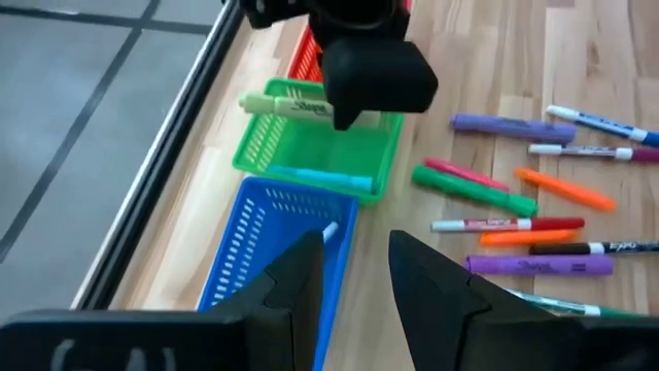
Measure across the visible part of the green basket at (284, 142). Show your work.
True size ≈ 15.3 cm
Edges: (248, 125), (393, 161)
Size in pixels = sqrt((393 - 248)^2 + (161 - 125)^2) = 149 px
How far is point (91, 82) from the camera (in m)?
1.776
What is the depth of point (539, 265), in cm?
29.4
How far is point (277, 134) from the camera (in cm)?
39.0
